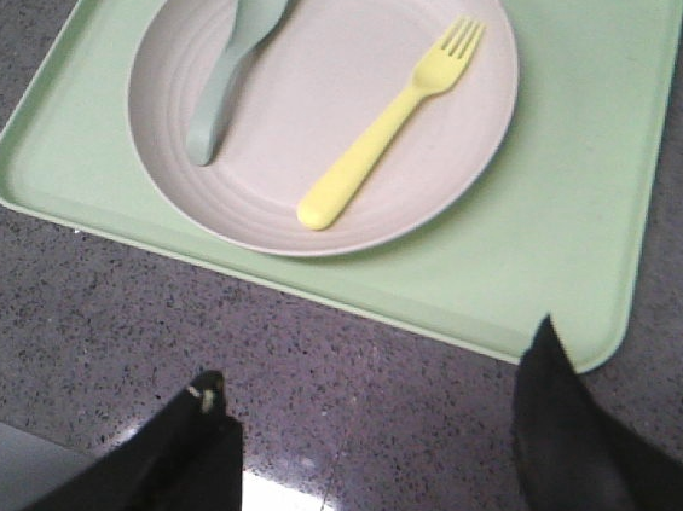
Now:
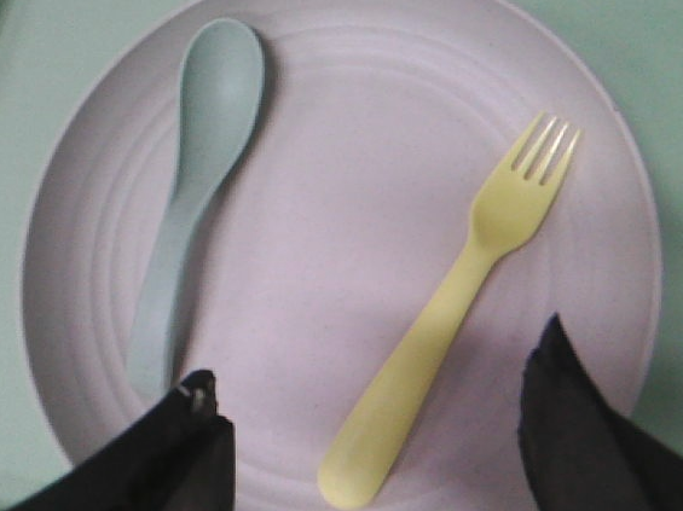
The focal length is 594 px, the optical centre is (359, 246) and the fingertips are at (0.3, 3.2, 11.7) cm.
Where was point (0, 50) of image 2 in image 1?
out of view
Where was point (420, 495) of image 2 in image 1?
[358, 227]
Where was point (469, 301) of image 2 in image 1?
[403, 119]
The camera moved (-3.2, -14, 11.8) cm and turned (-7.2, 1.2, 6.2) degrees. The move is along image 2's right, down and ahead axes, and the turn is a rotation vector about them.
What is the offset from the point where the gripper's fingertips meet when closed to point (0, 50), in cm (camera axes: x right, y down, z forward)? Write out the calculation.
Match in image 1: out of view, so can't triangulate
Depth: about 27.7 cm
Right of the camera = (x - centre x) * depth / focal length = (0 - 359) * 27.7 / 594 = -16.7 cm
Down from the camera = (y - centre y) * depth / focal length = (50 - 246) * 27.7 / 594 = -9.1 cm
From the fingertips = (right, down, depth) - fingertips = (-16.7, -9.1, 27.7) - (0.3, 3.2, 11.7) = (-17.0, -12.3, 16.0) cm
Is that point where the fingertips would close? no
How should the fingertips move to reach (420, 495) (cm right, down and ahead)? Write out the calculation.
Match in image 1: (358, 227)
Lens distortion: small
Without the rotation = (358, 227) rotated by (7.2, -1.2, -6.2) degrees = (339, 153)
Shift in y = 153 - 495 = -342 px
Pixels from centre = 153 - 246 = -93 px
Depth = (focal length * move down - pixels from centre * move ahead) / shift = (594 * (-14) - (-93) * 11.8) / (-342) = (-8316 - (-1097.4)) / (-342) = -7218.6 / (-342) = 21.1 cm
Right of the camera = (x - centre x) * depth / focal length = (420 - 359) * 21.1 / 594 = 2.2 cm
Down from the camera = (y - centre y) * depth / focal length = (495 - 246) * 21.1 / 594 = 8.8 cm
From the fingertips = (right, down, depth) - fingertips = (2.2, 8.8, 21.1) - (0.3, 3.2, 11.7) = (1.9, 5.6, 9.4) cm
Is that point where the fingertips would close? no
